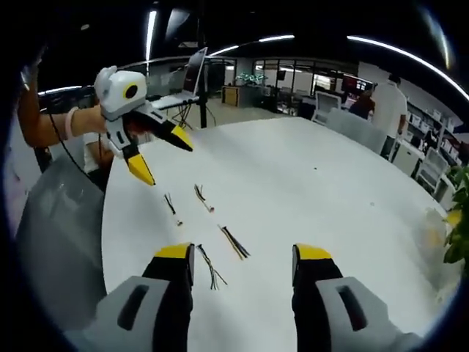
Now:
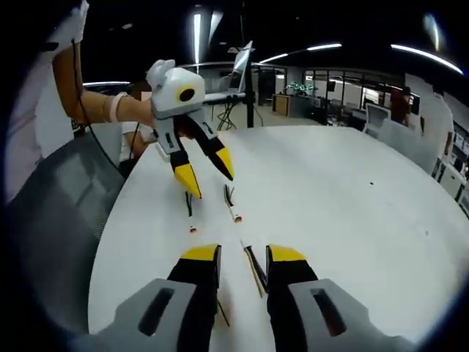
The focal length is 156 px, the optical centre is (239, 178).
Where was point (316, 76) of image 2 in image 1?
[267, 65]
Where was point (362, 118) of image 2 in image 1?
[312, 103]
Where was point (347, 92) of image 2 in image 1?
[298, 80]
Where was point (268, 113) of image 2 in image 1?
[218, 105]
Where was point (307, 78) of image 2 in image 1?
[257, 67]
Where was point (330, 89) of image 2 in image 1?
[280, 77]
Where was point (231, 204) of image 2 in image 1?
[204, 199]
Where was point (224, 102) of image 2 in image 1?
[179, 105]
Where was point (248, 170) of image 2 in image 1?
[210, 169]
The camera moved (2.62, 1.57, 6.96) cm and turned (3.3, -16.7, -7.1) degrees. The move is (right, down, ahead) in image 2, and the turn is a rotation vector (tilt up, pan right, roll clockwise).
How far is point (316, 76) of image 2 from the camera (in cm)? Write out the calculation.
In image 1: (267, 65)
Lens distortion: too large to triangulate
Depth ≈ 457.5 cm
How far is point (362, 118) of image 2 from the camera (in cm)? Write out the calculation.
In image 1: (312, 103)
Lens distortion: too large to triangulate
Depth ≈ 291.6 cm
